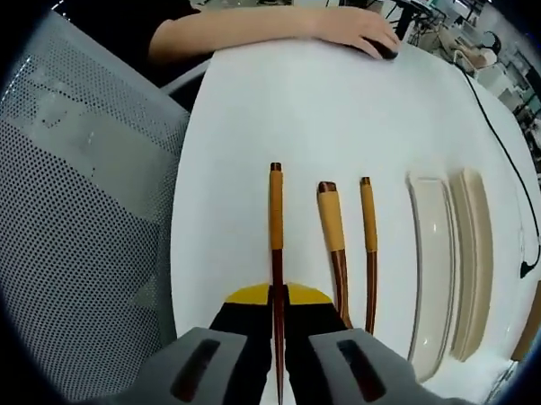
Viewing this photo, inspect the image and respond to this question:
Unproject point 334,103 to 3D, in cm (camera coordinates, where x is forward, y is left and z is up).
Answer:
(17.6, -6.8, 10.6)

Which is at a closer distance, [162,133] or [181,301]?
[181,301]

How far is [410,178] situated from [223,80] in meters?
0.239

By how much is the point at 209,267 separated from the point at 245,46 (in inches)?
12.00

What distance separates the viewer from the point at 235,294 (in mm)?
93

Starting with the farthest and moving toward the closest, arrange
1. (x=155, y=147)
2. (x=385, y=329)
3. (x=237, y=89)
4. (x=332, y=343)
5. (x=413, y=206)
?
(x=237, y=89) > (x=155, y=147) > (x=413, y=206) > (x=385, y=329) > (x=332, y=343)

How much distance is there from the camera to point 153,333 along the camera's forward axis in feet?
0.456

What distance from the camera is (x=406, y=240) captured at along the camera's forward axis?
0.135 m

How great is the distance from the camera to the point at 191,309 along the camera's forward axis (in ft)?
0.432

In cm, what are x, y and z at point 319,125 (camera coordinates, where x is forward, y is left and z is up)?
(16.9, -4.7, 7.5)

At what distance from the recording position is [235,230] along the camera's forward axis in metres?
0.148

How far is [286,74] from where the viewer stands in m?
0.192

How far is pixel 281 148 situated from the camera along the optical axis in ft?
0.537

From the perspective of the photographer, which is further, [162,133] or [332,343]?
[162,133]

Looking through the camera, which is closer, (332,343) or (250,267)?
(332,343)

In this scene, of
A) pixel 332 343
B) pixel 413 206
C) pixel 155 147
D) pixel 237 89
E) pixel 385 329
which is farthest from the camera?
pixel 237 89

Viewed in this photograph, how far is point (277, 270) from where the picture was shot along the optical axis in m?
0.135

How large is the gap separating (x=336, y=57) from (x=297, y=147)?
6.95 inches

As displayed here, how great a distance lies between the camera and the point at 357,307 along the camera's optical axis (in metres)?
0.124

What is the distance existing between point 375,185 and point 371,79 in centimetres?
15.8

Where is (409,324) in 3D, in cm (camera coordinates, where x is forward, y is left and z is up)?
(11.2, -12.8, -11.4)

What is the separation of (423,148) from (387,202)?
3.65 inches

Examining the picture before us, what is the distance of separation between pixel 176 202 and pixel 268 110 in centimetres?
12.6
